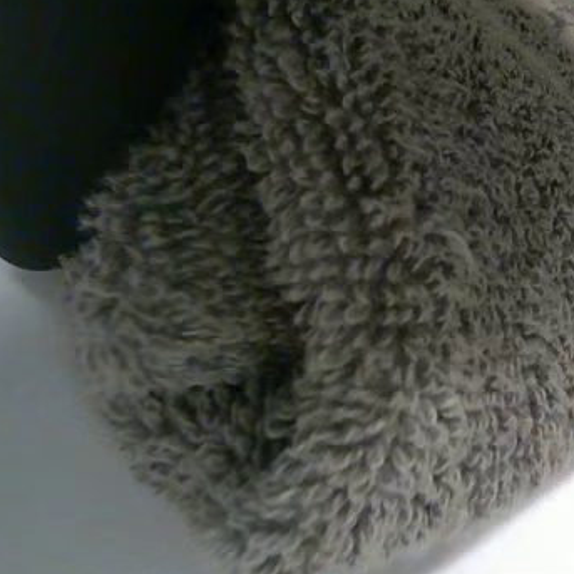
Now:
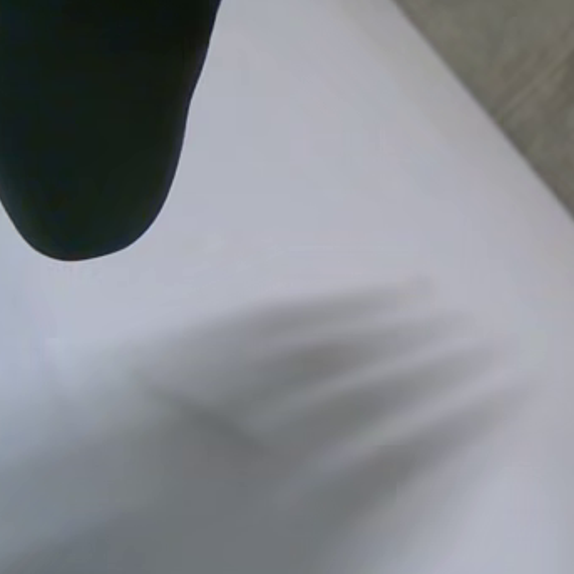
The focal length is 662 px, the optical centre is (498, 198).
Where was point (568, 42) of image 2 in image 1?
out of view
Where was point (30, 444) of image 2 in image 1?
out of view
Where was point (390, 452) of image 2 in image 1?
out of view
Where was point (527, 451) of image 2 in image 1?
out of view
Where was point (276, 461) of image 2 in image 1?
out of view
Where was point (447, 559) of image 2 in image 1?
out of view
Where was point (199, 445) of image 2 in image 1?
out of view
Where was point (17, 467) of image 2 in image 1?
out of view
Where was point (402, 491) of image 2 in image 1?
out of view
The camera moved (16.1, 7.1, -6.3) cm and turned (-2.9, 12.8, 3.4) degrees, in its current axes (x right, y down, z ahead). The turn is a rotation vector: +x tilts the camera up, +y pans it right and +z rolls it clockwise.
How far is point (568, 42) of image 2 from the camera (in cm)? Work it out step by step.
In image 1: out of view, so can't triangulate
Estimated depth ≈ 70.2 cm
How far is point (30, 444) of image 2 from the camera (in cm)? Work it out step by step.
In image 1: out of view, so can't triangulate
Estimated depth ≈ 16.4 cm
